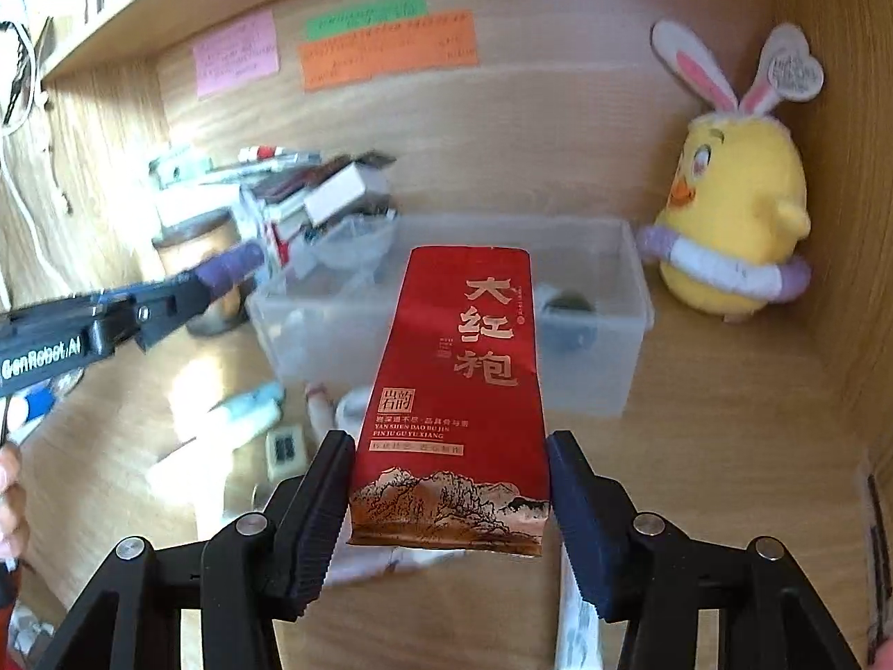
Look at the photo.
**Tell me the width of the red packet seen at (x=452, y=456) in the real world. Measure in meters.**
0.052 m

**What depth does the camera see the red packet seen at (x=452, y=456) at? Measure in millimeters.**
115 mm

